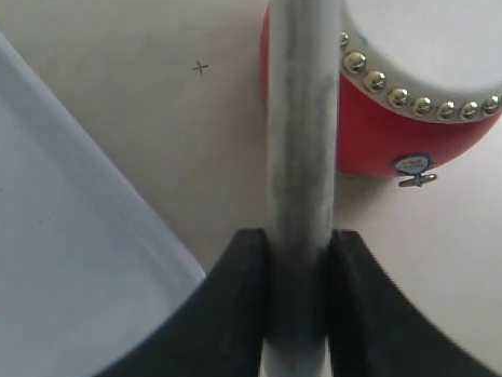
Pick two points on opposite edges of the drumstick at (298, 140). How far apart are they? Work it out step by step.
Real size: about 1.4 cm
Endpoints: (267, 140), (334, 141)
Size in the image = sqrt((334 - 267)^2 + (141 - 140)^2) = 67 px
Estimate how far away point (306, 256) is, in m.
0.105
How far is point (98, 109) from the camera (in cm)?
29.0
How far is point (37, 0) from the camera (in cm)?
30.4
